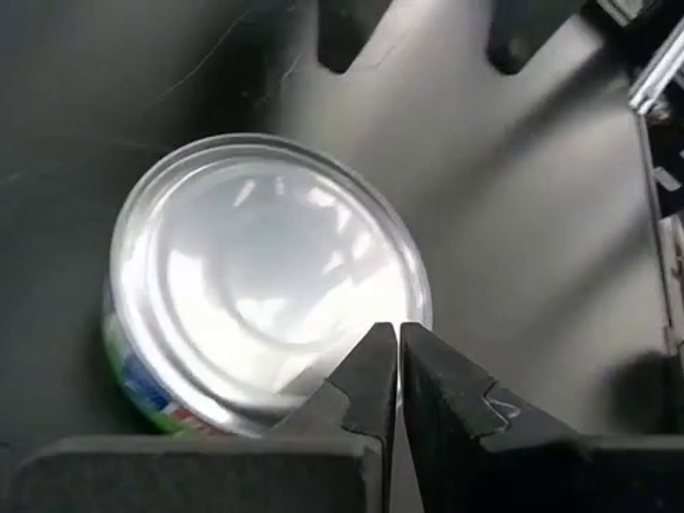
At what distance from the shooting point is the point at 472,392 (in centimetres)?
6.8

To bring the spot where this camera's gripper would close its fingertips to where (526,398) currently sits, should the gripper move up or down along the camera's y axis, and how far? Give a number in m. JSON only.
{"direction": "down", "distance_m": 0.038}

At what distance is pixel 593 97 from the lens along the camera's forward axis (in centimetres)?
38.1

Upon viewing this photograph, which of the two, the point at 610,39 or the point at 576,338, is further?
the point at 610,39

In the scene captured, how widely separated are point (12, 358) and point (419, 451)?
0.308 feet

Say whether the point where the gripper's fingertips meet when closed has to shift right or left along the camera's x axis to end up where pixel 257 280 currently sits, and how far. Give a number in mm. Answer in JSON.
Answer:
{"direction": "left", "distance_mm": 32}

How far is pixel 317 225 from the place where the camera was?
112 mm

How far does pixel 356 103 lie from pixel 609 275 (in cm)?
17.6

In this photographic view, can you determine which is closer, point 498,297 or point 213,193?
point 213,193

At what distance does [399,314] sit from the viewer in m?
0.11

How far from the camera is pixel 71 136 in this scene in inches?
5.43

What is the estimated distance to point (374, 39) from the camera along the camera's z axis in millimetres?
245

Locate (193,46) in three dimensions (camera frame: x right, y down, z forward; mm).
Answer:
(-57, -80, 178)

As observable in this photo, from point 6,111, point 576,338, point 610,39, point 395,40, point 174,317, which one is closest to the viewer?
point 174,317

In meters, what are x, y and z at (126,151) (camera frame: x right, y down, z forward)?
(-0.067, -0.032, 0.145)

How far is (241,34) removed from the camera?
195 mm

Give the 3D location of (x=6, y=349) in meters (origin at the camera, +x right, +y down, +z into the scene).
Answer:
(-0.077, 0.022, 0.107)

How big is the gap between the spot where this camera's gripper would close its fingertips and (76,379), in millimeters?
78

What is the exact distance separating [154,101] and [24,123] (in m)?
0.04

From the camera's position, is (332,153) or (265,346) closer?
(265,346)

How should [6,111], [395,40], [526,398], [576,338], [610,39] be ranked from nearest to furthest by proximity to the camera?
1. [6,111]
2. [526,398]
3. [576,338]
4. [395,40]
5. [610,39]

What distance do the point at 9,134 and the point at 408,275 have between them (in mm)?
116

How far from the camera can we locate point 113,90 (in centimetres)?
15.2

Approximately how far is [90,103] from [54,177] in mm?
30

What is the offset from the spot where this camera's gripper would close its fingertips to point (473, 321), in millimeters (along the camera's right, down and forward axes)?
(41, 7, 79)

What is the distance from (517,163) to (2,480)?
0.864 ft

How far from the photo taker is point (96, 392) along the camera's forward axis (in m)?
0.11
